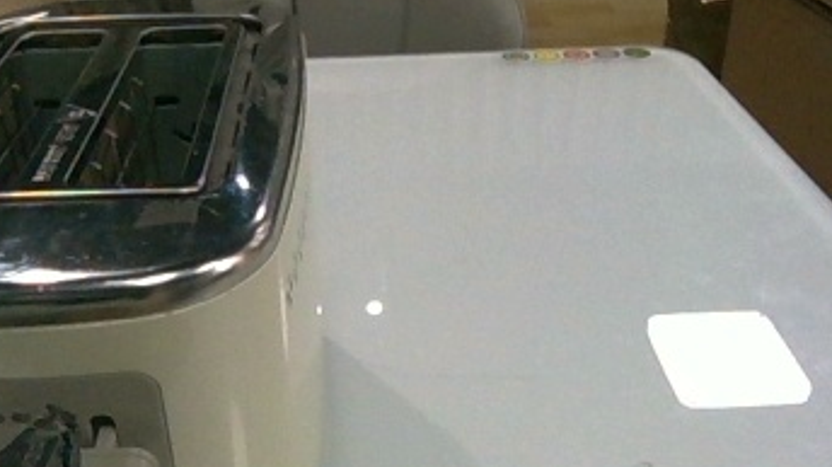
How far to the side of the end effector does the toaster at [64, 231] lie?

Left by 8.9 centimeters

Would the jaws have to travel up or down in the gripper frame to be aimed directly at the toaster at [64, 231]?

Down

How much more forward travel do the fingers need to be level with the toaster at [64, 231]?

15.3 centimeters

